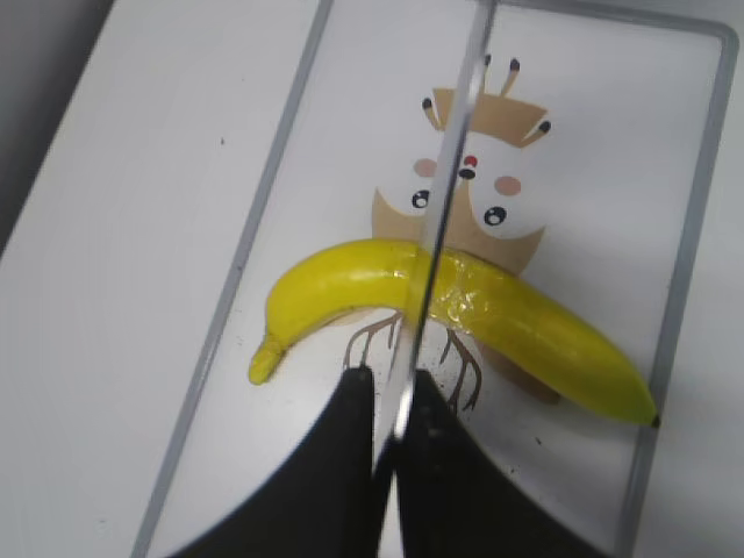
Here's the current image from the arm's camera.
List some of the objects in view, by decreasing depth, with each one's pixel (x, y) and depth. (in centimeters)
- white cutting board: [609, 185], 29.0 cm
- yellow banana: [473, 297], 25.8 cm

